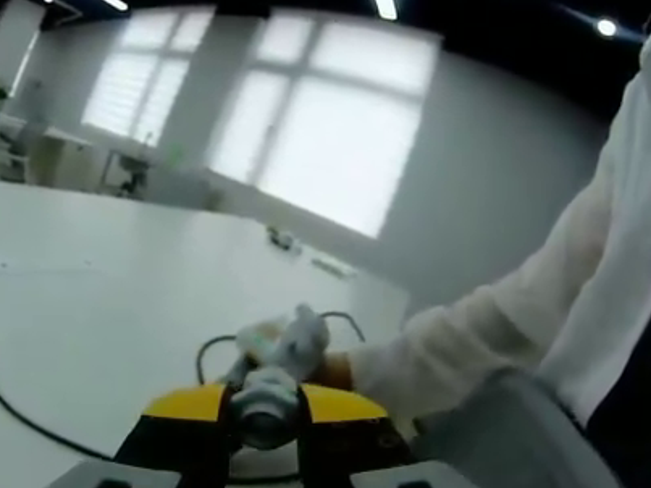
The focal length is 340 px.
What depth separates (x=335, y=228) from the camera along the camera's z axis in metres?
2.54

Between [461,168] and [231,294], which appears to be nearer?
[231,294]

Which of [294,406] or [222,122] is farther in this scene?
[222,122]

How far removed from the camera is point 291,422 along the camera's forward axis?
9.2 cm

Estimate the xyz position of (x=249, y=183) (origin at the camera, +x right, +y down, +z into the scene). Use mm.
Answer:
(-615, -498, 2715)

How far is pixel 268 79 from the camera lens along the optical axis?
2.65 meters

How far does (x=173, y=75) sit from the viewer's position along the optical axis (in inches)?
114.34

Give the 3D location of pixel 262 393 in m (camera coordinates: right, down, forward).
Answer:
(-0.017, 0.045, 0.094)

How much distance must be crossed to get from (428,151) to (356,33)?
116.5cm

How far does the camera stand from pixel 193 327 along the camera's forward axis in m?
0.56

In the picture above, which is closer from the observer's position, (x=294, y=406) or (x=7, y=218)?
(x=294, y=406)

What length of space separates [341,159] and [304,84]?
2.351 feet

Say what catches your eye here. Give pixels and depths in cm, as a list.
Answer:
- gland (267, 404): 9.1 cm

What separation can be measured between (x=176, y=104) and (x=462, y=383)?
3374mm

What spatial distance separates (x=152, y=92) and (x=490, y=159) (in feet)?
10.57

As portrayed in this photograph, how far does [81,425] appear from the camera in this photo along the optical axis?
237mm

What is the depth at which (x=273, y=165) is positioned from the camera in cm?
265.8

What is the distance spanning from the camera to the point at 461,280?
7.545 ft
